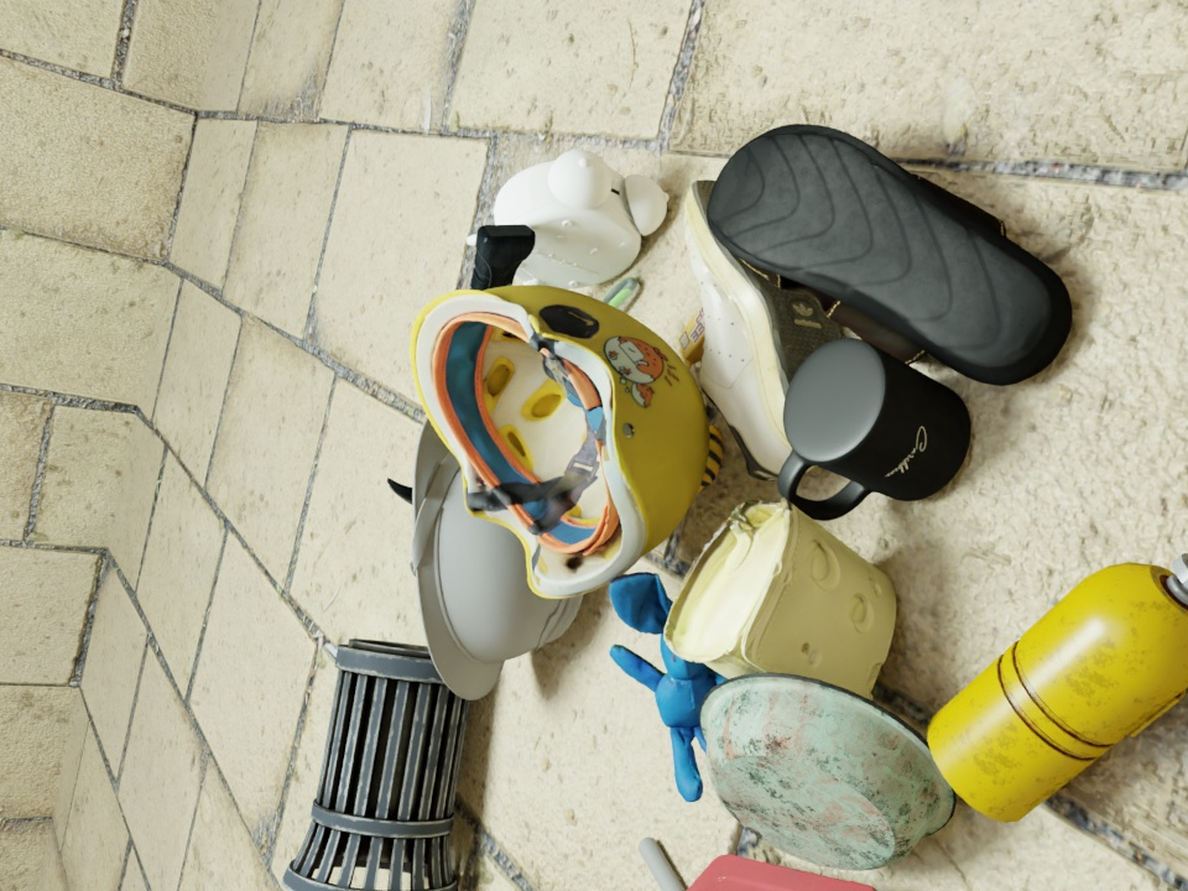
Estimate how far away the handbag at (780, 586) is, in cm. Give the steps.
Edges: (693, 563), (889, 652)
Real span ~ 13.2 cm
Apparent span = sqrt((889 - 693)**2 + (652 - 563)**2) = 215 px
Focal length ~ 1140 px
Distance from the camera = focal length * real span / apparent span = 1140 * 13.2 / 215 = 70.0 cm
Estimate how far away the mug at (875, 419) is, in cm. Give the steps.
Edges: (784, 429), (971, 429)
Real span ~ 11.5 cm
Apparent span = 971 - 784 = 187 px
Distance from the camera = focal length * real span / apparent span = 1140 * 11.5 / 187 = 70.1 cm
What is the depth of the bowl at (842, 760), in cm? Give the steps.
Edges: (710, 692), (930, 835)
Real span ~ 15.2 cm
Apparent span = sqrt((930 - 710)**2 + (835 - 692)**2) = 262 px
Distance from the camera = focal length * real span / apparent span = 1140 * 15.2 / 262 = 66.1 cm
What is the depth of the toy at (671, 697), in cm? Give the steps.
Edges: (609, 593), (700, 777)
Real span ~ 14.8 cm
Apparent span = sqrt((700 - 609)**2 + (777 - 593)**2) = 205 px
Distance from the camera = focal length * real span / apparent span = 1140 * 14.8 / 205 = 82.3 cm
